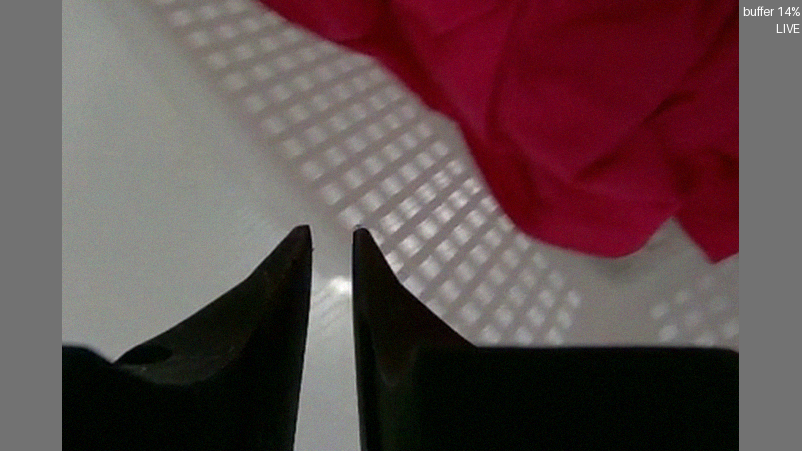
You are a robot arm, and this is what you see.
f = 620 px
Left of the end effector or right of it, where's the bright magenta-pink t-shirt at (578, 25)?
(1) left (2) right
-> (2) right
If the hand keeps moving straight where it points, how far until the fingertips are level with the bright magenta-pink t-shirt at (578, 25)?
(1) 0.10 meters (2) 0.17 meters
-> (1) 0.10 meters
